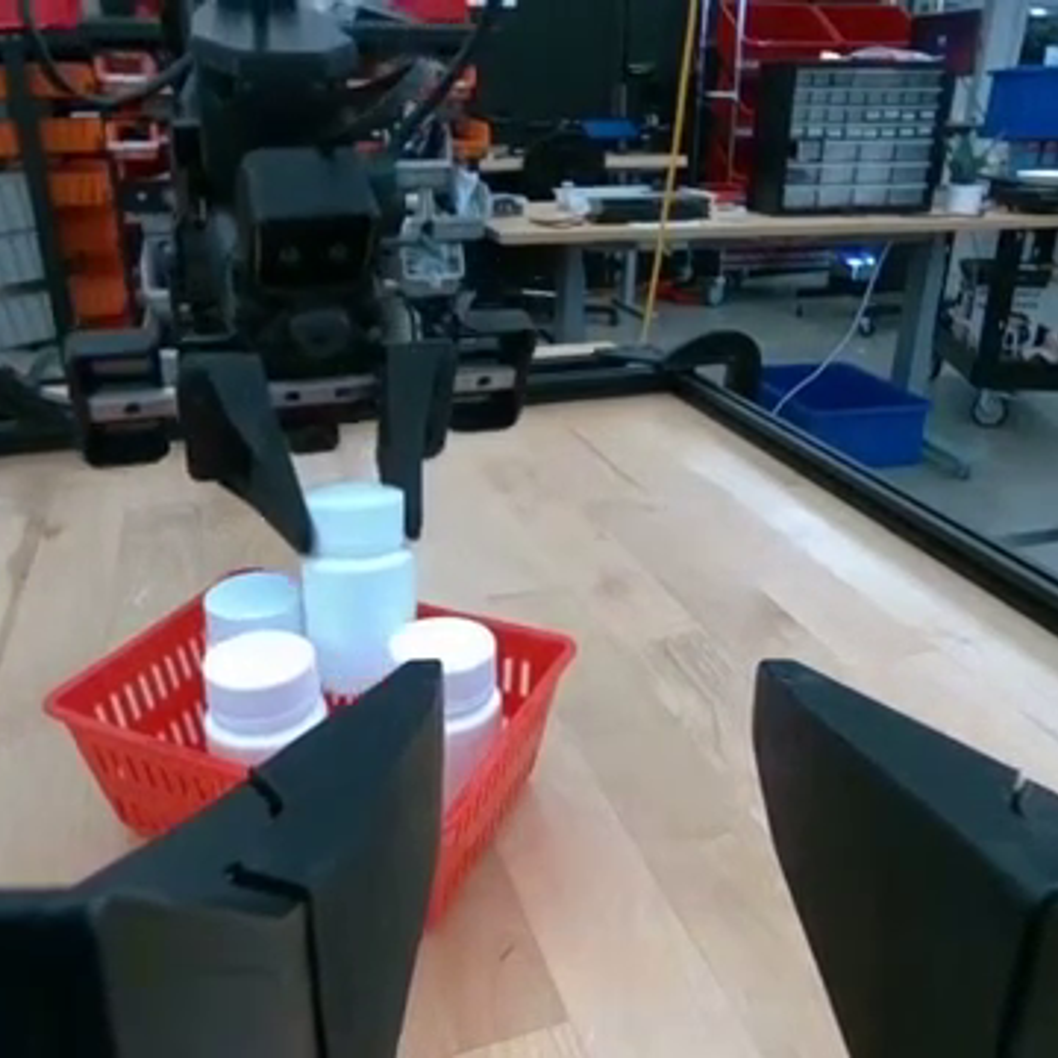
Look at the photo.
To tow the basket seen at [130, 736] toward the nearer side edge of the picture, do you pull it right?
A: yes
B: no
B
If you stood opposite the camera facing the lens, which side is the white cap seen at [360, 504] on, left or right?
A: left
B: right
B
